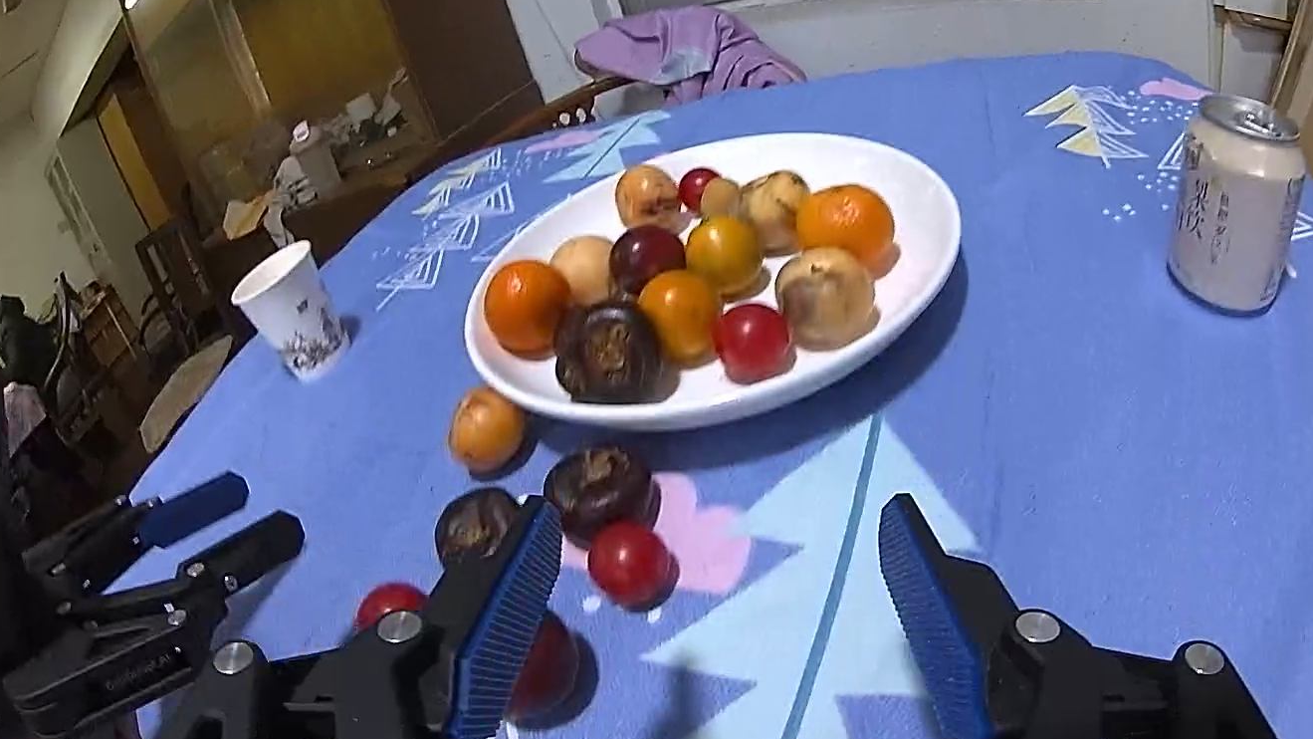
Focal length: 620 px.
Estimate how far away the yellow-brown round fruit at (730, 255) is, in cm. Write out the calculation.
True size ≈ 3.9 cm
Opposite edges: (695, 226), (756, 278)
Size in the image = √((756 - 695)² + (278 - 226)²) = 80 px
Distance = focal length × true size / size in the image = 620 × 3.9 / 80 = 30.2 cm
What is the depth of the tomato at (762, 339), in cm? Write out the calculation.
True size ≈ 3.0 cm
Opposite edges: (716, 351), (790, 332)
Size in the image = √((790 - 716)² + (351 - 332)²) = 76 px
Distance = focal length × true size / size in the image = 620 × 3.0 / 76 = 24.5 cm
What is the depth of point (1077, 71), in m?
0.452
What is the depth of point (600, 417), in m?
0.217
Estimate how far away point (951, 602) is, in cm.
8.1
